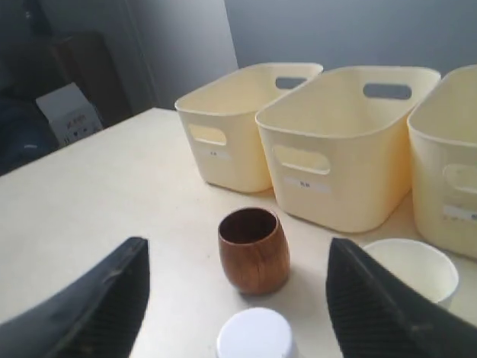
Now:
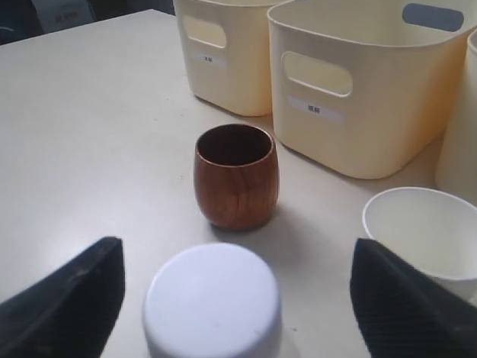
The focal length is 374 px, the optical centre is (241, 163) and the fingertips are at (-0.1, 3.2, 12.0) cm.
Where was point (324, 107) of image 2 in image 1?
[312, 182]
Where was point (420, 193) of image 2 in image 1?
[397, 242]
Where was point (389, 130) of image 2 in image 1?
[367, 193]
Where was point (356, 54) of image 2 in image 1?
[327, 144]
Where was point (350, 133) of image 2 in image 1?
[337, 200]
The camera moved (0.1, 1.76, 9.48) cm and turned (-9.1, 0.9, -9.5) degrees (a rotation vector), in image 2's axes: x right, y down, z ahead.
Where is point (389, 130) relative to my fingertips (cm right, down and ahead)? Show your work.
In image 1: (367, 193)
Lens distortion: small
Corrected for the turn = (367, 193) rotated by (9.1, -0.9, 9.5) degrees = (358, 153)
Disparity in x = 358 - 389 = -31 px
Pixels from centre = 358 - 241 = 117 px
Depth = (focal length * move right - pixels from centre * move ahead) / disparity = (374 * 0.1 - 117 * 9.48) / (-31) = (37.4 - 1109.16) / (-31) = -1071.76 / (-31) = 34.6 cm
Right of the camera ~ 13.5 cm
Down from the camera ~ -3.0 cm
From the fingertips = (right, down, depth) - fingertips = (13.5, -3.0, 34.6) - (-0.1, 3.2, 12.0) = (13.6, -6.2, 22.6) cm
Is that point where the fingertips would close? no
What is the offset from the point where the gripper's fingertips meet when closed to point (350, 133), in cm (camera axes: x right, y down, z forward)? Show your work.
In image 1: (337, 200)
Lens distortion: small
Corrected for the turn = (337, 200) rotated by (9.1, -0.9, 9.5) degrees = (328, 155)
Disparity in x = 328 - 350 = -22 px
Pixels from centre = 328 - 241 = 87 px
Depth = (focal length * move right - pixels from centre * move ahead) / disparity = (374 * 0.1 - 87 * 9.48) / (-22) = (37.4 - 824.76) / (-22) = -787.36 / (-22) = 35.8 cm
Right of the camera = (x - centre x) * depth / focal length = (350 - 241) * 35.8 / 374 = 10.4 cm
Down from the camera = (y - centre y) * depth / focal length = (133 - 163) * 35.8 / 374 = -2.9 cm
From the fingertips = (right, down, depth) - fingertips = (10.4, -2.9, 35.8) - (-0.1, 3.2, 12.0) = (10.5, -6.1, 23.8) cm
Is that point where the fingertips would close? no
